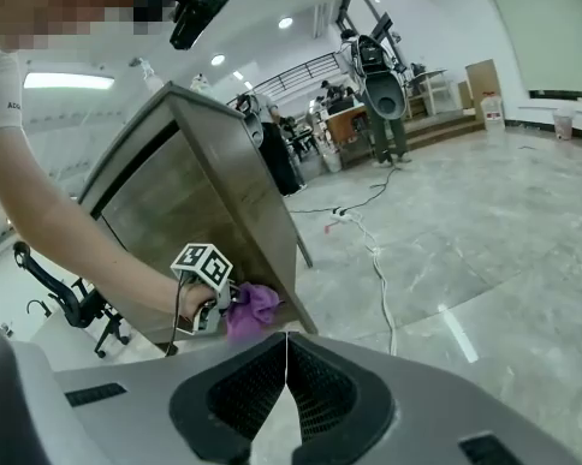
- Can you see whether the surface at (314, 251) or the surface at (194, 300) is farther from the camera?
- The surface at (314, 251)
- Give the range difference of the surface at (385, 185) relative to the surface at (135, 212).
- 1.023 m
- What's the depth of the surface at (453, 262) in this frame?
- 0.530 m
